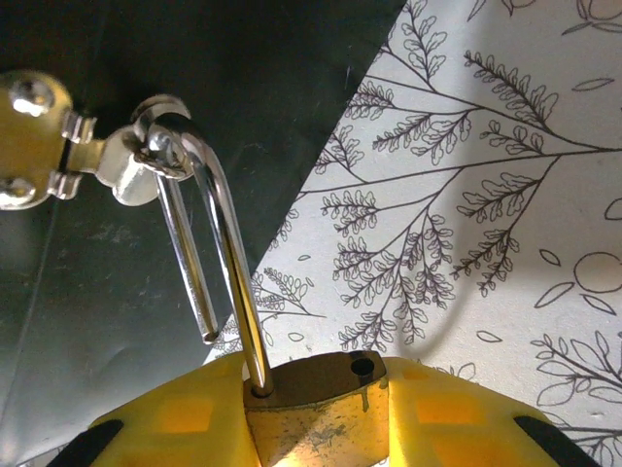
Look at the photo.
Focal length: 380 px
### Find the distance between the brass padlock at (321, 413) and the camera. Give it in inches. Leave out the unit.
3.0

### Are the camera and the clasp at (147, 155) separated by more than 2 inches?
Yep

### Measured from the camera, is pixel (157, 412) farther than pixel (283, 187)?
Nope

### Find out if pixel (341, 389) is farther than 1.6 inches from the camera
Yep

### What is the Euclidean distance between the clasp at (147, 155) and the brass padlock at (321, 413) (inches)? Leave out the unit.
2.5

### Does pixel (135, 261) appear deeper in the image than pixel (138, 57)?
Yep

